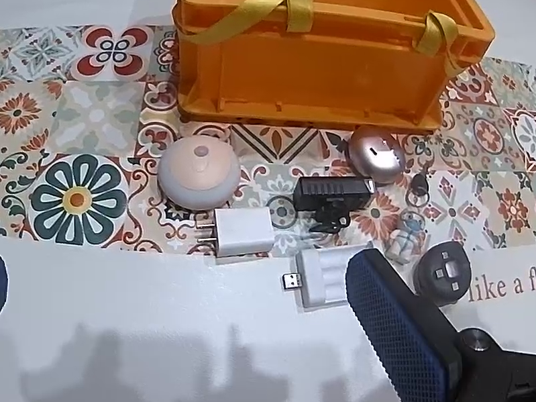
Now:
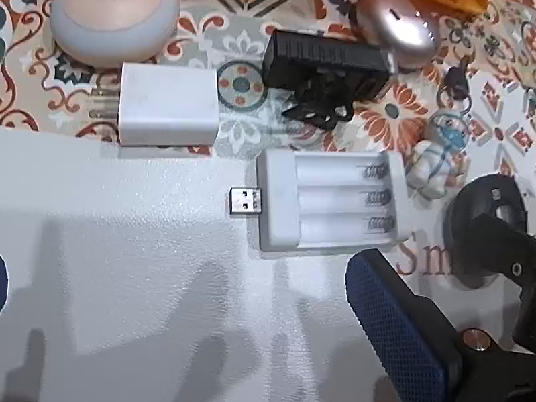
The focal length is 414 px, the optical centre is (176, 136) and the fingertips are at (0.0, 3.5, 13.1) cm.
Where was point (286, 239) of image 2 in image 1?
[318, 299]
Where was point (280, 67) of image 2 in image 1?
[304, 199]
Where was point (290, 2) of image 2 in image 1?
[306, 148]
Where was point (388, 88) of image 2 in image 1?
[372, 199]
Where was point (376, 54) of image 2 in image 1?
[362, 183]
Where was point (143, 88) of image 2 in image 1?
[229, 224]
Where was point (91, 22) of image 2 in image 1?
[191, 184]
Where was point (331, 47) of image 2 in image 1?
[334, 184]
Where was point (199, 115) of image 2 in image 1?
[263, 236]
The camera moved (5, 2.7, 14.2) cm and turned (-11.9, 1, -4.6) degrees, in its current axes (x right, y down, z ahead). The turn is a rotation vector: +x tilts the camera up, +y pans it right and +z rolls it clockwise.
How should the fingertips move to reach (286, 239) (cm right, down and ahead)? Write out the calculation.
Same point in image 1: (318, 299)
Lens distortion: too large to triangulate
Estimated depth ≈ 17.4 cm
Right of the camera ≈ 4.9 cm
Down from the camera ≈ 4.5 cm
Offset = (right, down, depth) - fingertips = (4.9, 4.5, 17.4) - (0.0, 3.5, 13.1) = (4.9, 1.0, 4.3) cm
Between the fingers? no
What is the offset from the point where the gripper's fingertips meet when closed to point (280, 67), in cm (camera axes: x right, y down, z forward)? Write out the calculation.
Same point in image 1: (304, 199)
Lens distortion: too large to triangulate
Estimated depth ≈ 20.4 cm
Right of the camera ≈ 5.3 cm
Down from the camera ≈ -3.5 cm
Offset = (right, down, depth) - fingertips = (5.3, -3.5, 20.4) - (0.0, 3.5, 13.1) = (5.3, -7.0, 7.3) cm
Between the fingers? no
